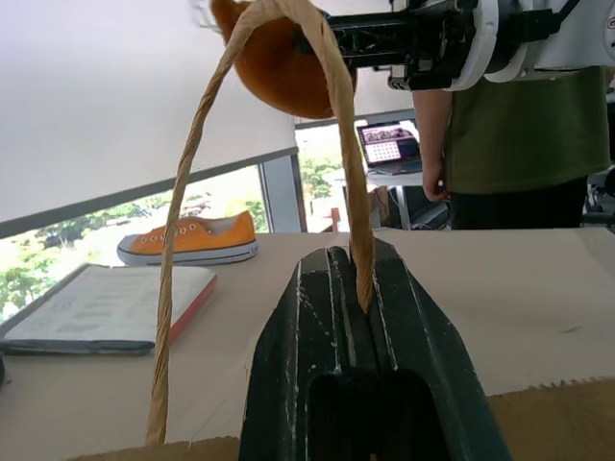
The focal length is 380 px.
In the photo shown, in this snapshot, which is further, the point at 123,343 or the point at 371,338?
the point at 123,343

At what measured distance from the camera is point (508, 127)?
2.859 ft

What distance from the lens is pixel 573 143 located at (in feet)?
2.881

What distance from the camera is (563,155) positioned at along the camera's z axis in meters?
0.878

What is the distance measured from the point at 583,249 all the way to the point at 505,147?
18.47 inches

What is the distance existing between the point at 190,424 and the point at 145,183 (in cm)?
69.2

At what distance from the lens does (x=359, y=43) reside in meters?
0.197

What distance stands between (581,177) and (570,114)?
0.152 m

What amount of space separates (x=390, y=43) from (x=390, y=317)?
0.601ft

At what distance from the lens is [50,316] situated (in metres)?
0.445

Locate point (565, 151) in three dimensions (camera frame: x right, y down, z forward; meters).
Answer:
(0.603, -0.185, 0.877)

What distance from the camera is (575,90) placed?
86.1 cm

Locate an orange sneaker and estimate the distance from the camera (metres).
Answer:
[187, 240], 0.636 metres

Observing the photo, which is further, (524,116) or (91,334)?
(524,116)

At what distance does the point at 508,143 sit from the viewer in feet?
2.889

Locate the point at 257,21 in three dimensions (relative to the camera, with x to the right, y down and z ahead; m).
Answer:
(-0.012, -0.051, 0.092)

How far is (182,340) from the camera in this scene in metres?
0.411
